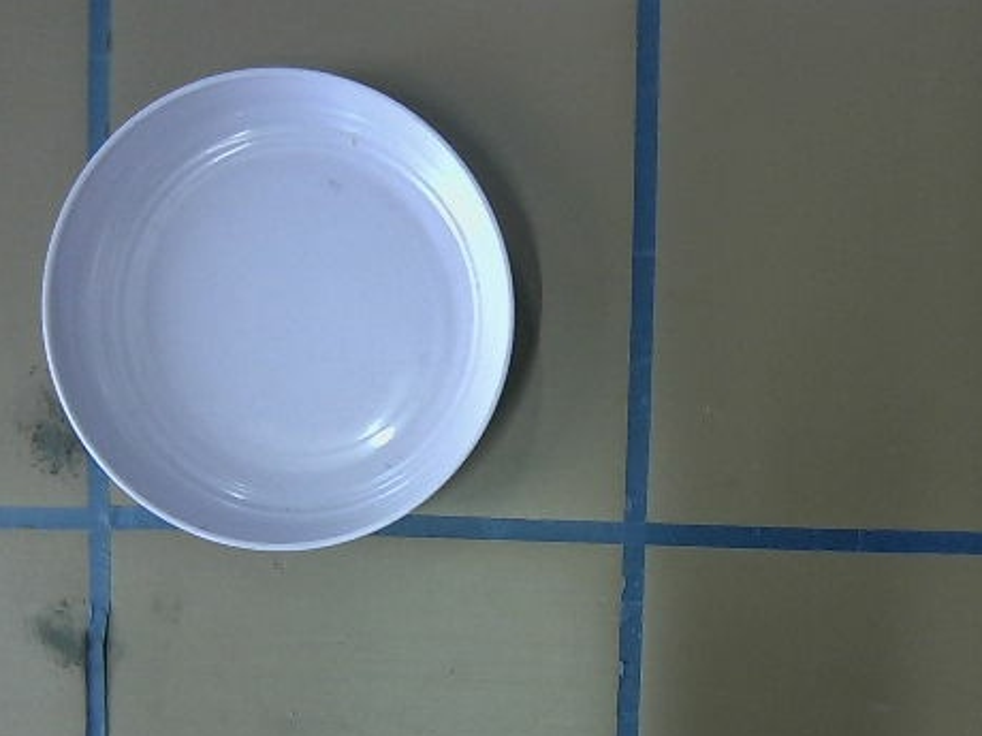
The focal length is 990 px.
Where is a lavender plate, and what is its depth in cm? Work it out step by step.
Position in the image: (280, 308)
Edges: (277, 69), (277, 549)
Apparent size = 549 - 69 = 480 px
Actual size ≈ 19.7 cm
Depth = focal length × actual size / apparent size = 990 × 19.7 / 480 = 40.6 cm
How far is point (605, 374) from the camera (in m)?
0.428
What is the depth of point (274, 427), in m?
0.432
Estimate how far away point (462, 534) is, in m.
0.434
